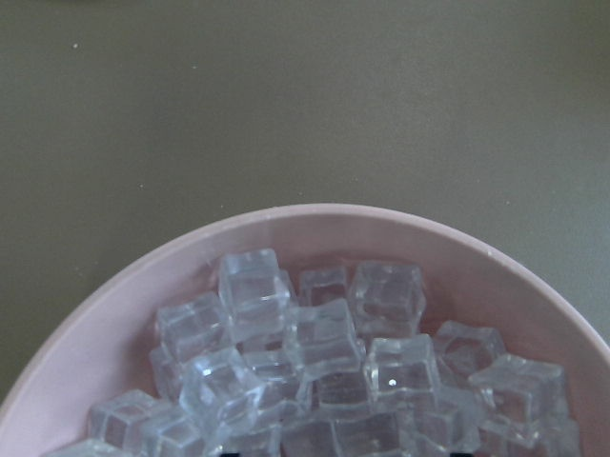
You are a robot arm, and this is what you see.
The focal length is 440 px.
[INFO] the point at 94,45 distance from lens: 260 mm.
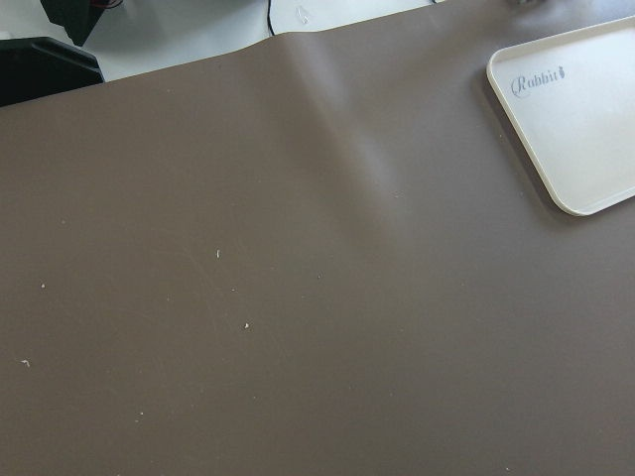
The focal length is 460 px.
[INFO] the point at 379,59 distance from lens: 529 mm.
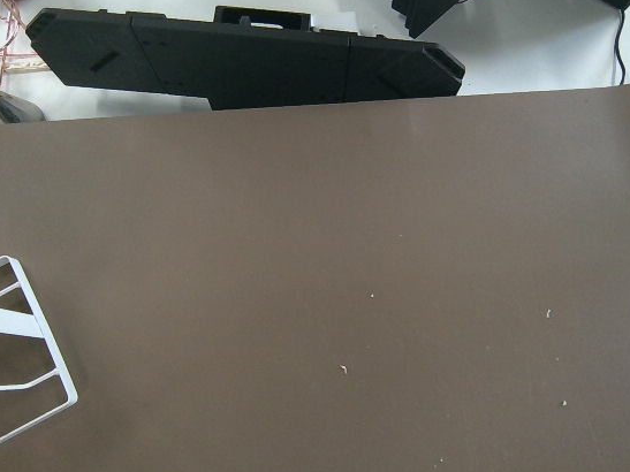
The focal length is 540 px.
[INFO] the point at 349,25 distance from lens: 615 mm.
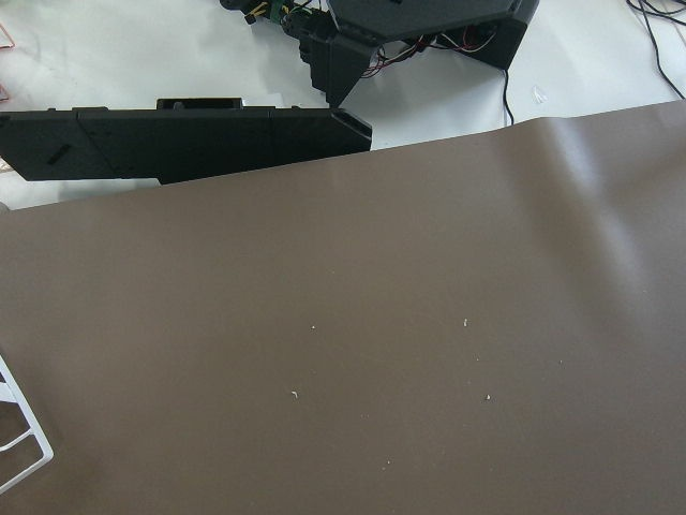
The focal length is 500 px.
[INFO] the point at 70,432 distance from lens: 431 mm.
